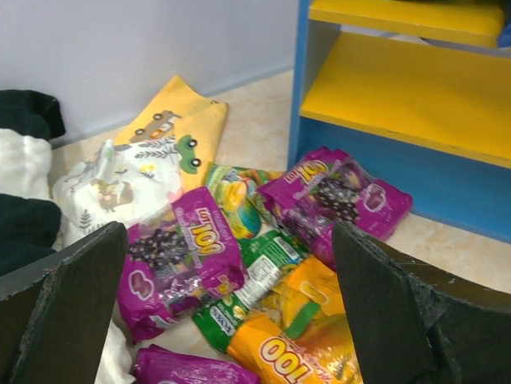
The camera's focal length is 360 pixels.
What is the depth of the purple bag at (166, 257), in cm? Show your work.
Physical size ~ 12.6 cm
Endpoints: (146, 221), (196, 309)
Size in the image = sqrt((196 - 146)**2 + (309 - 221)**2) = 101 px
Depth = focal length * physical size / size in the image = 360 * 12.6 / 101 = 44.9 cm
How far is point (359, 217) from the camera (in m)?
0.45
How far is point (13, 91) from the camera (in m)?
0.58
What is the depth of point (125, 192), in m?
0.55
